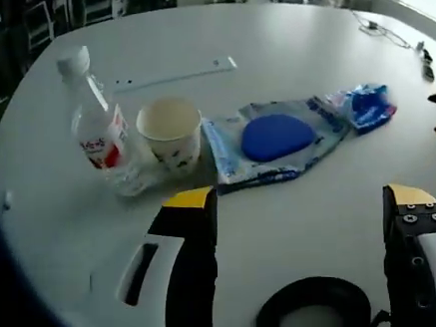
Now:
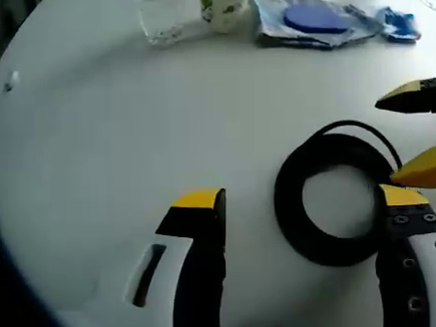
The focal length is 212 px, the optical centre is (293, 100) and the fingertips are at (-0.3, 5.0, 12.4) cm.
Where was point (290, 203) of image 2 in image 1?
out of view
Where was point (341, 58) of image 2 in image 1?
[307, 183]
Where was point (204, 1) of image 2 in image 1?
[156, 156]
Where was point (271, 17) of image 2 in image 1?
[229, 149]
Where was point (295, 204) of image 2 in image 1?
out of view
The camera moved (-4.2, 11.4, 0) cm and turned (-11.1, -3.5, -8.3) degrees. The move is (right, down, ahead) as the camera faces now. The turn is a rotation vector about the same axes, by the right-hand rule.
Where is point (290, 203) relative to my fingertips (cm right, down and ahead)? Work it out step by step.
Match in image 1: out of view, so can't triangulate
Depth by eye ≈ 13.3 cm
Right of the camera ≈ -0.2 cm
Down from the camera ≈ 7.0 cm
Offset = (right, down, depth) - fingertips = (-0.2, 7.0, 13.3) - (-0.3, 5.0, 12.4) = (0.1, 2.0, 0.9) cm
Would closing now pinch that exact spot? no
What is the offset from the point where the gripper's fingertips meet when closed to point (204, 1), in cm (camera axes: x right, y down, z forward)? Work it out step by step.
Match in image 1: (156, 156)
Lens distortion: too large to triangulate
Depth by eye ≈ 20.7 cm
Right of the camera ≈ -10.3 cm
Down from the camera ≈ -11.3 cm
Offset = (right, down, depth) - fingertips = (-10.3, -11.3, 20.7) - (-0.3, 5.0, 12.4) = (-10.0, -16.3, 8.3) cm
Would closing now pinch that exact spot? no
